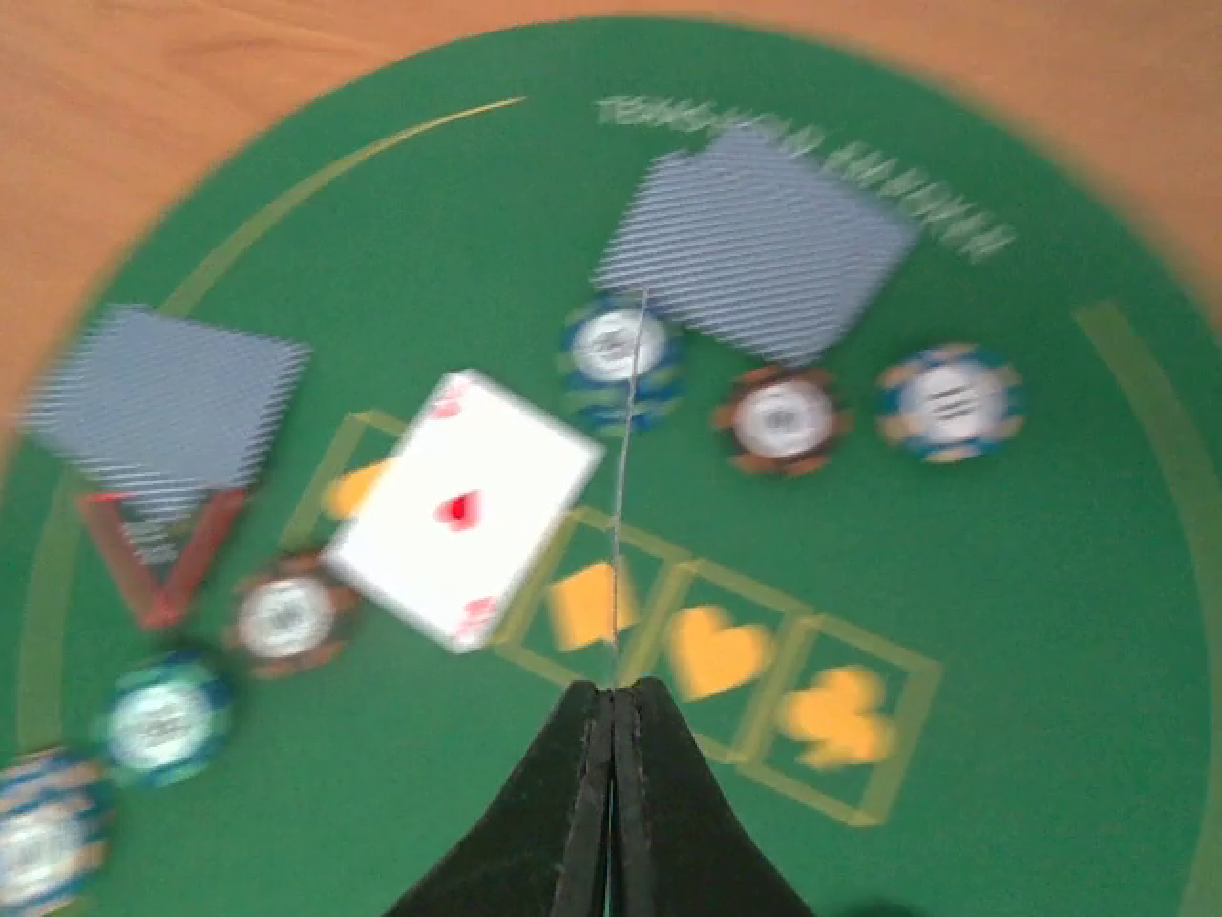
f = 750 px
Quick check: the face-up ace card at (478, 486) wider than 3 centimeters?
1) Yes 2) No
1
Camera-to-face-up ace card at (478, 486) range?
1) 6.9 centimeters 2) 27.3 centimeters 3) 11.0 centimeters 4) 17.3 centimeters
2
